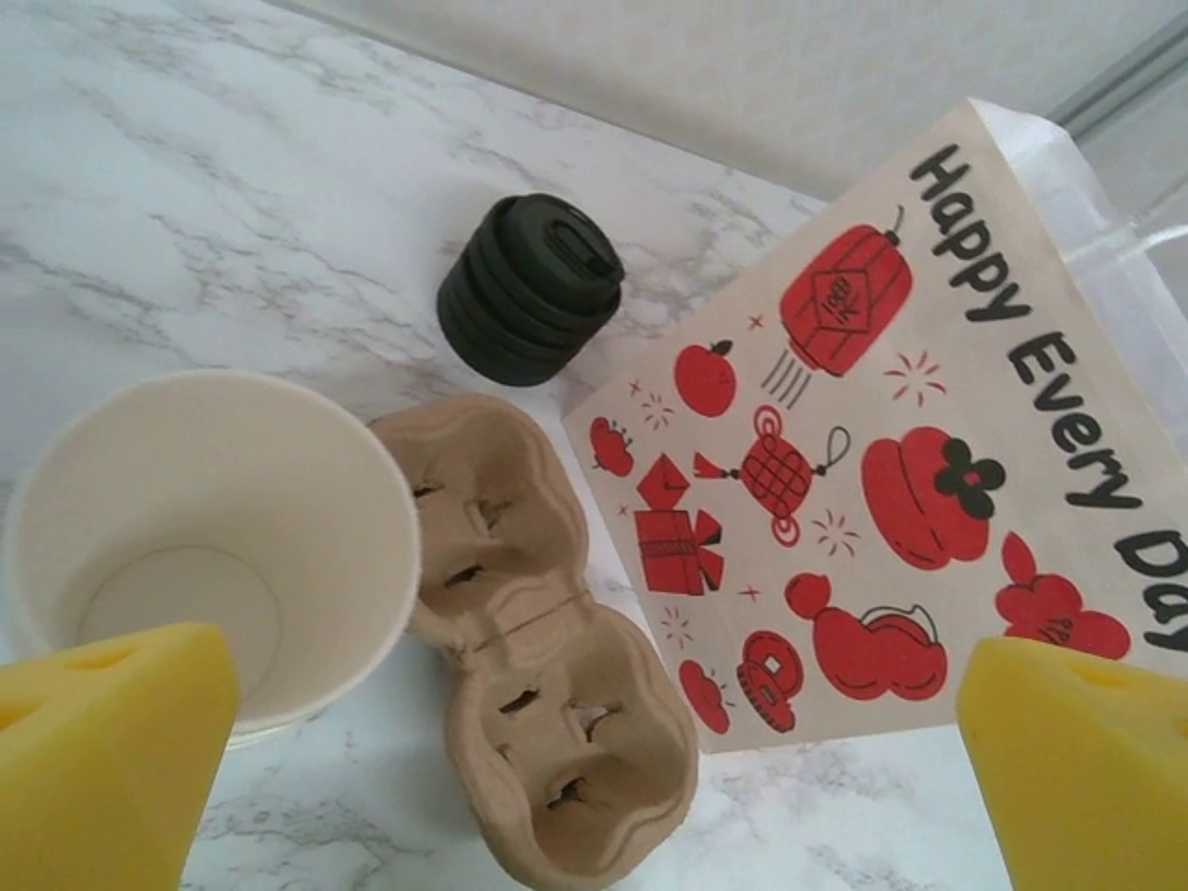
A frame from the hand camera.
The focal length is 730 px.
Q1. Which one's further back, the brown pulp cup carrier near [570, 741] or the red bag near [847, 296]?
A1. brown pulp cup carrier

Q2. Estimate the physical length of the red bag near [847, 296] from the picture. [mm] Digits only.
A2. 58

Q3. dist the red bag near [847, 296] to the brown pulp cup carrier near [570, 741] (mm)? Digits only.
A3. 235

